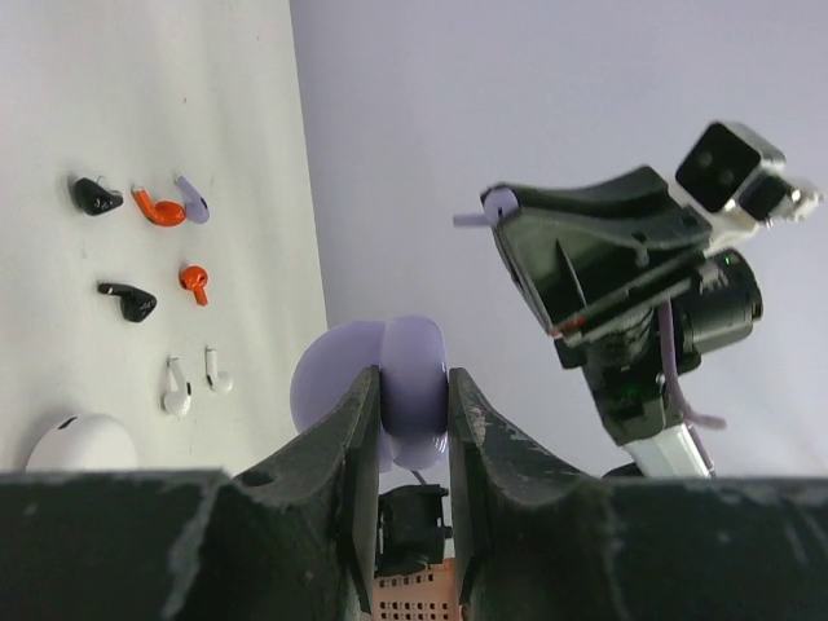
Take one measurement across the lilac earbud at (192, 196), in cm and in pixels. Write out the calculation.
Actual span ~ 2.8 cm
Edge pixels: (187, 180), (201, 223)
Span in the image = sqrt((201 - 187)**2 + (223 - 180)**2) = 45 px
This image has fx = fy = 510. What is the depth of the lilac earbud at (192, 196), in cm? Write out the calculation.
Depth = focal length * actual span / span in the image = 510 * 2.8 / 45 = 31.7 cm
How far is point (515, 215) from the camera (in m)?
0.23
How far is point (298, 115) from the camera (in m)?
0.68
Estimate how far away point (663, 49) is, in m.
0.74
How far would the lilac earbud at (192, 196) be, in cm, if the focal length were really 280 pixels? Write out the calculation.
Depth = focal length * actual span / span in the image = 280 * 2.8 / 45 = 17.4 cm
